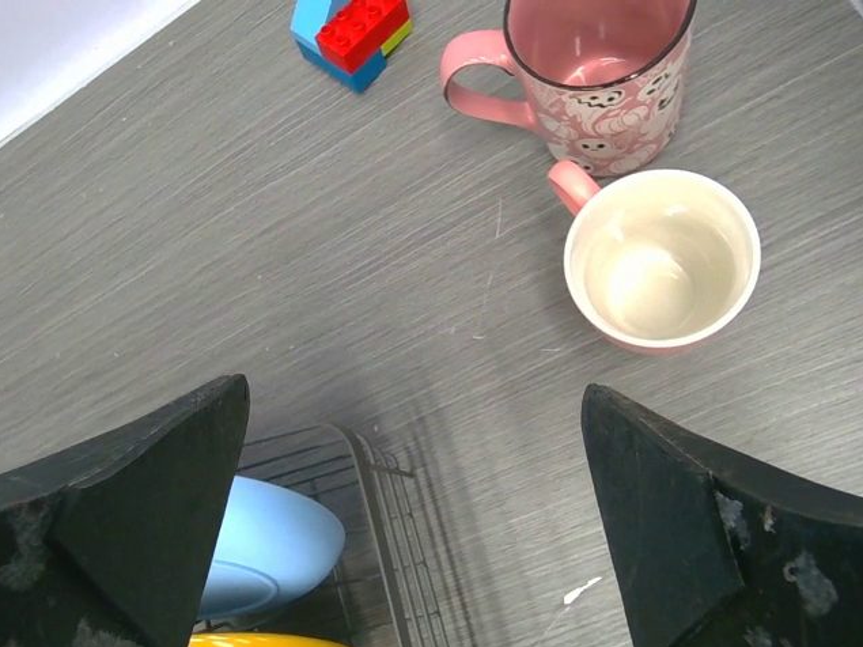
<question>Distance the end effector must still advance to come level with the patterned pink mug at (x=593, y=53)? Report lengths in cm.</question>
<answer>28 centimeters</answer>
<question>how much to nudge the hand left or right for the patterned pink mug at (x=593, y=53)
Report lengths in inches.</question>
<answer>right: 4 inches</answer>
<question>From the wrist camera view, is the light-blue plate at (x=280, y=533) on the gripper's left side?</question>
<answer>yes</answer>
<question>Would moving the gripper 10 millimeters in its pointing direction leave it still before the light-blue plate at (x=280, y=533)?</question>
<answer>yes</answer>
